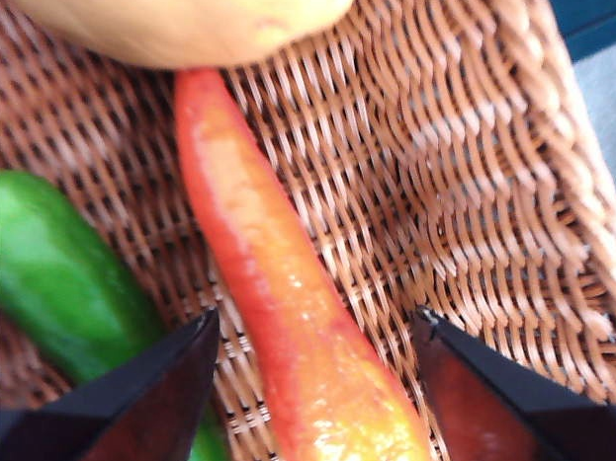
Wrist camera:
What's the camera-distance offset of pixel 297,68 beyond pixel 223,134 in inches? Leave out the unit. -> 1
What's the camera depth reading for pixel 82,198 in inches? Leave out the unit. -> 6
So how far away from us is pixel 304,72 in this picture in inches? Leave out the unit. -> 6
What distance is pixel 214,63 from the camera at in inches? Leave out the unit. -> 5
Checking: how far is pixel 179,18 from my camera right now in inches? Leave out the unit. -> 4
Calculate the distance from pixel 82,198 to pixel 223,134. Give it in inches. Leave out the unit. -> 2
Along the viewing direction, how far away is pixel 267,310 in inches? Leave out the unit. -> 5
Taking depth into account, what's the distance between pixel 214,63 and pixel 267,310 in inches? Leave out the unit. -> 3
